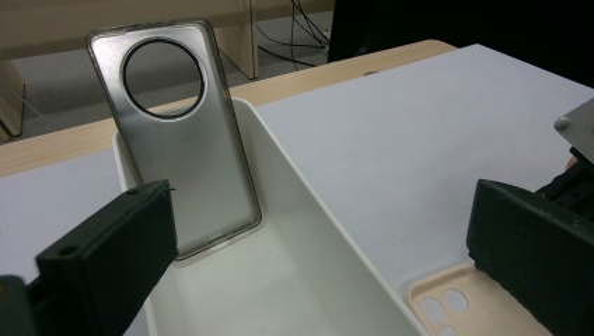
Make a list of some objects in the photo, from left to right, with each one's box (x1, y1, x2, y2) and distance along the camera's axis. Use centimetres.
- clear phone case: [88, 20, 261, 259]; 22.2 cm
- white plastic box: [144, 99, 427, 336]; 22.6 cm
- beige phone case: [408, 263, 551, 336]; 21.9 cm

